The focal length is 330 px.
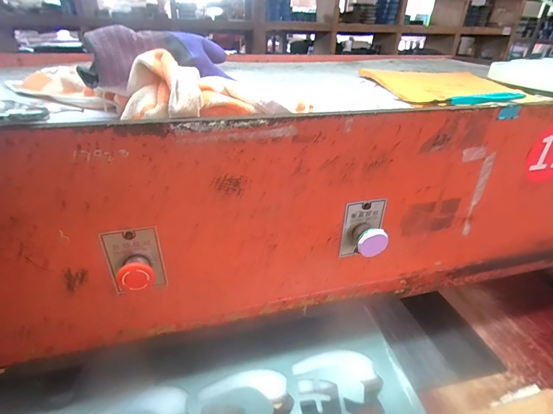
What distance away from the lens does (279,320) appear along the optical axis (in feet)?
1.56

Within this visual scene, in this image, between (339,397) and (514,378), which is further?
(514,378)

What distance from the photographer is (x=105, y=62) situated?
32.1 cm

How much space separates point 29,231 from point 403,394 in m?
0.48

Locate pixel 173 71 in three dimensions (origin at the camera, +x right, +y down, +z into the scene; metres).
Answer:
(-0.100, -0.131, 0.316)

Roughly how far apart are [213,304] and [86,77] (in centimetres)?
30.9

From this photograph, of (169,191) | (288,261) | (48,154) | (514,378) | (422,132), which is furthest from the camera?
(514,378)

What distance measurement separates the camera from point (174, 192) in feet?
1.15

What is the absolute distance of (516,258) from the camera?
591 mm

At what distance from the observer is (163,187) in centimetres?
34.2

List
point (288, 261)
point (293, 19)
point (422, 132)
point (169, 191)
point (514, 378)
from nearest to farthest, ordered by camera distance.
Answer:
point (169, 191), point (422, 132), point (288, 261), point (514, 378), point (293, 19)

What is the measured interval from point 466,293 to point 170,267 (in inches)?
22.72

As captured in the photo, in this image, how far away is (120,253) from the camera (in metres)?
0.37

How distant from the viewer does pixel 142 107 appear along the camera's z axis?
0.34 meters

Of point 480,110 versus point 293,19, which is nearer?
point 480,110

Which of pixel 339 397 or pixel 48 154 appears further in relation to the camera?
pixel 339 397

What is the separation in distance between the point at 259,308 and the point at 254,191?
0.19m

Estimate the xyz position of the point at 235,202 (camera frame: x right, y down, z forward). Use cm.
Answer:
(-4.7, -0.5, 37.6)

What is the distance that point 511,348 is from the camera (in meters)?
0.55

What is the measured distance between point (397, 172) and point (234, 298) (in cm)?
27.5

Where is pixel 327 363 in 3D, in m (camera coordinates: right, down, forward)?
(0.074, 0.227, 0.475)

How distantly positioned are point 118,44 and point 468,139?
1.402 ft

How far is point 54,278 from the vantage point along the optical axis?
361mm
